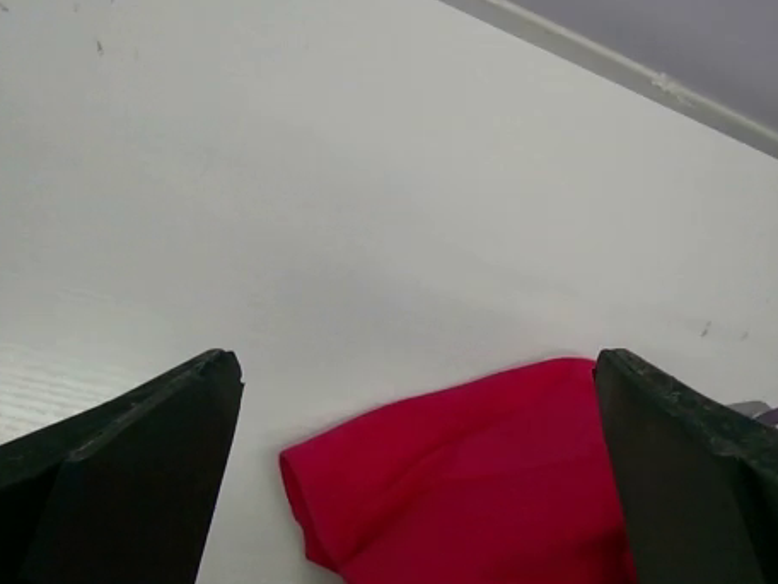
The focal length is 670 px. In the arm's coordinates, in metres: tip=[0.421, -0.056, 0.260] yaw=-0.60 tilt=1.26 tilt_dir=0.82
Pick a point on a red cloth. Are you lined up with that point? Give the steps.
Red cloth: at (463, 509)
Spot straight below the gripper: (241, 455)
Gap right in the picture ≈ 0.119 m
Gap up in the picture ≈ -0.027 m
Picture right, in the arm's axes = (cos(yaw), sin(yaw)) = (cos(-0.60), sin(-0.60)) = (0.825, -0.565)
Picture up, in the arm's axes = (-sin(yaw), cos(yaw)) = (0.565, 0.825)
Move = gap right * picture right + gap up * picture up = 0.119 * (0.825, -0.565) + (-0.027) * (0.565, 0.825) = (0.083, -0.090) m
Goal = tip + move = (0.421, -0.056) + (0.083, -0.090) = (0.504, -0.146) m
Distance to move = sqrt(0.083^2 + (-0.090)^2) = 0.122 m
Lined up (within 0.02 m)? 0.122 >= 0.02, so no
